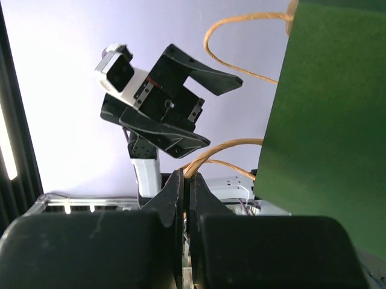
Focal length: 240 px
Q1. Distance of the point at [34, 103] relative to the point at [208, 102], in centimetres? Answer in a sentence.
A1. Going straight from the point at [208, 102] to the point at [34, 103] covers 61.6 centimetres.

Q2. Which is the more faraway one, the point at [203, 20] or the point at [243, 157]? Answer in a sentence.
A2. Depth comparison of the point at [203, 20] and the point at [243, 157]: the farther is the point at [243, 157].

Q3. Let me know the depth of the point at [365, 269]. In centimetres, please. Answer in a sentence.
A3. Along the camera's viewing axis, the point at [365, 269] is 43.5 centimetres out.

Q4. Does the point at [26, 135] lie farther from the camera than the point at [34, 103]? True or false?
A4. true

Q5. So how far away from us is the point at [209, 171] in this picture, in centimetres? Answer in a sentence.
A5. Looking through the camera, the point at [209, 171] is about 100.3 centimetres away.

